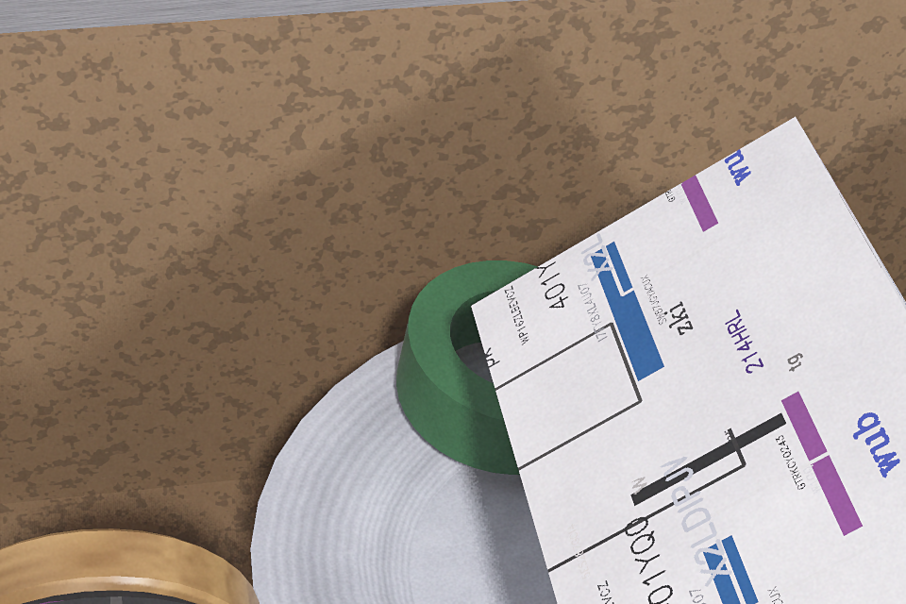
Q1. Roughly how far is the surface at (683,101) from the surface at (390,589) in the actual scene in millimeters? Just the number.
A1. 154

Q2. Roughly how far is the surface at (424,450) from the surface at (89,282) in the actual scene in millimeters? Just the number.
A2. 108

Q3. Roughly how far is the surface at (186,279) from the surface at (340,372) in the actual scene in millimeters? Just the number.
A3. 60

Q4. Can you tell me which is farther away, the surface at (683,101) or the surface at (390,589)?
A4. surface at (683,101)

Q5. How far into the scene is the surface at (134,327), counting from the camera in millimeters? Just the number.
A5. 500

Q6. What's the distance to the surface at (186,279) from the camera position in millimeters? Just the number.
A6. 490

